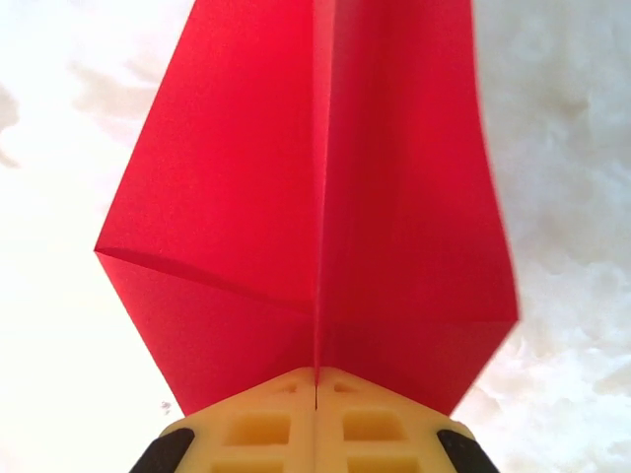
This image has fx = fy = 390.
Camera distance of the point at (458,90)?
5.5 in
How far away from the viewer does the point at (24,81) sit?
5.1 in
Could you estimate how far the point at (22,241) is from the camera?
5.4 in
Determine the distance from the point at (24,81) to the point at (73,266).
2.6 in
Kindly provide the distance between the point at (458,90) and the point at (391,318).
3.4 in
distance from the point at (22,241) to the point at (340,218)?
4.5 in
For this image, determine the depth of the point at (391,318).
5.0 in
